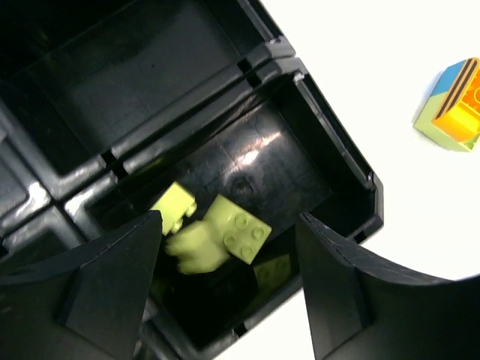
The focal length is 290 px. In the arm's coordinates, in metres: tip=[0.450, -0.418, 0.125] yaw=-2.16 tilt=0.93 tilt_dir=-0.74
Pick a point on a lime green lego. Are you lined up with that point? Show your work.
Lime green lego: at (177, 204)
Going straight down, the gripper lands at: (211, 209)
Gap right in the picture ≈ -0.025 m
Gap up in the picture ≈ 0.005 m
Picture right, in the arm's axes = (cos(yaw), sin(yaw)) = (cos(-2.16), sin(-2.16)) = (-0.556, -0.831)
Picture up, in the arm's axes = (-sin(yaw), cos(yaw)) = (0.831, -0.556)
Move = gap right × picture right + gap up × picture up = -0.025 × (-0.556, -0.831) + 0.005 × (0.831, -0.556) = (0.018, 0.018) m
Target = tip + move = (0.450, -0.418) + (0.018, 0.018) = (0.468, -0.400) m
Length of the move = √(0.018² + 0.018²) = 0.025 m
Lined up (within 0.02 m)? 0.025 ≥ 0.02, so no
